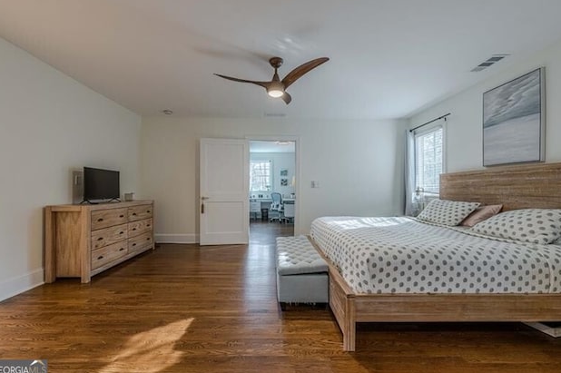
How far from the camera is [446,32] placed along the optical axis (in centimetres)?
234

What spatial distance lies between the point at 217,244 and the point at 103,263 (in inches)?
80.0

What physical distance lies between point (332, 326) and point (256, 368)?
2.46 ft

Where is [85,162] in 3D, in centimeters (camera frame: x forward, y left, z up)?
(381, 275, 33)

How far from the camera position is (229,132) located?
540cm

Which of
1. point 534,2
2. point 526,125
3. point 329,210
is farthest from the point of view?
point 329,210

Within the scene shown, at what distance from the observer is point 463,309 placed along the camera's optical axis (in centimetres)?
187

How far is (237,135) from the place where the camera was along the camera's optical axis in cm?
540

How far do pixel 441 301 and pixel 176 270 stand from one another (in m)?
3.06

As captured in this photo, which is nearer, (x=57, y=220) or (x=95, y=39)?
(x=95, y=39)

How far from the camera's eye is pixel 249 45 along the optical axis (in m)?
2.57

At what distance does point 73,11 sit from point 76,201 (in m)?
2.44

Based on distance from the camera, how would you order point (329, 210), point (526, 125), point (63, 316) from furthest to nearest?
point (329, 210), point (526, 125), point (63, 316)

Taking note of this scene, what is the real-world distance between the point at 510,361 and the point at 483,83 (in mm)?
3139

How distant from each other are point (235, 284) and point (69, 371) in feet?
5.39

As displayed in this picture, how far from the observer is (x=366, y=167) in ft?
18.0

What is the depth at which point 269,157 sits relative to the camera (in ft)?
33.6

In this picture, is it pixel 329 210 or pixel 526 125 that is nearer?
pixel 526 125

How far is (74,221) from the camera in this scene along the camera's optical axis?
10.4ft

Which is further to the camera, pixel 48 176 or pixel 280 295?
pixel 48 176

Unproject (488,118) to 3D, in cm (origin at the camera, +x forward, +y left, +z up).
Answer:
(326, -253, 83)

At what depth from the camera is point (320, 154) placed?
216 inches

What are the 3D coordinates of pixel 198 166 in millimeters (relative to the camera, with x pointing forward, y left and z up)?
(5367, 1635, 398)
